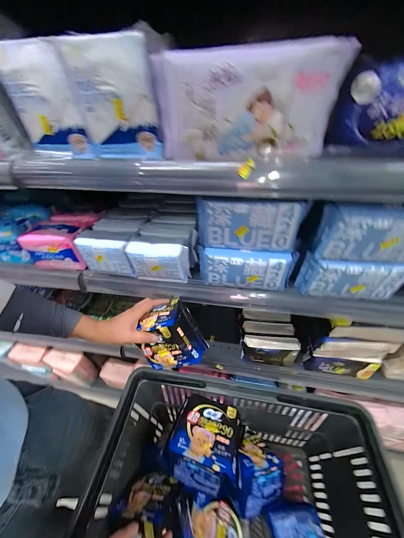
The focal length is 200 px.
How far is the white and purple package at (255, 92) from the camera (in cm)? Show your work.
Endpoints: (150, 65), (361, 47)
Actual span: about 24.3 cm
Span in pixels = sqrt((361 - 150)^2 + (65 - 47)^2) = 212 px
Distance = focal length * actual span / span in pixels = 200 * 24.3 / 212 = 22.9 cm
